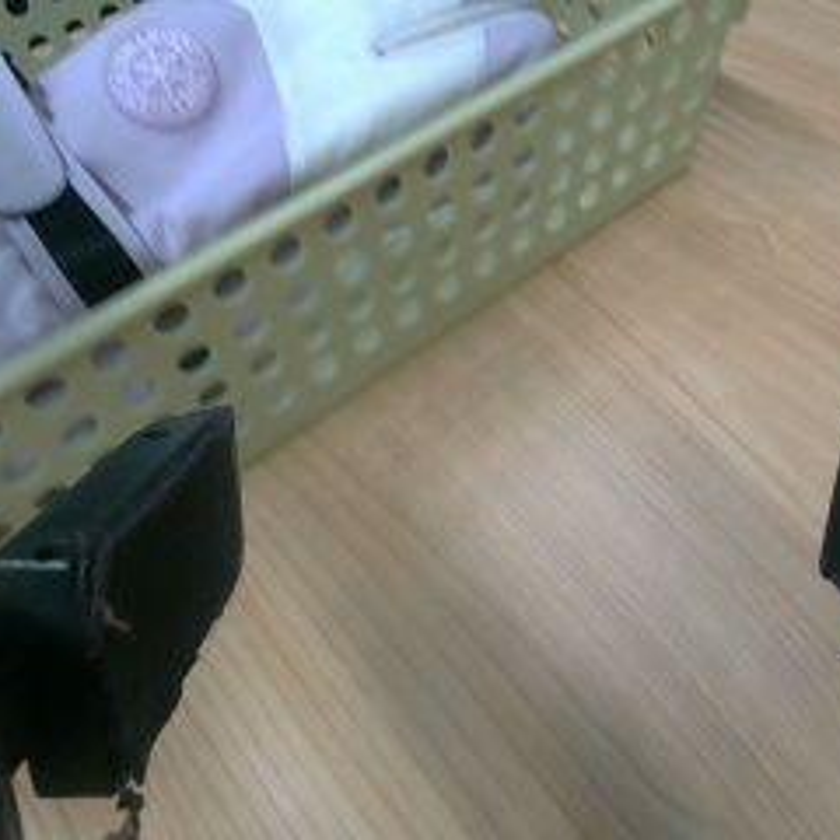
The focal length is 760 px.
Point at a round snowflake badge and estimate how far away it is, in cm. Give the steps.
Location: (162, 64)
Endpoints: (106, 78), (218, 78)
Apparent span = 218 - 106 = 112 px
Actual span ≈ 3.0 cm
Depth = focal length * actual span / apparent span = 760 * 3.0 / 112 = 20.4 cm
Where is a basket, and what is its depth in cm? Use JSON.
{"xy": [264, 327], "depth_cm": 18.6}
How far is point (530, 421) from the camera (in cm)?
22.9
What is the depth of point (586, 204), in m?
0.25
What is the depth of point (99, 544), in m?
0.06
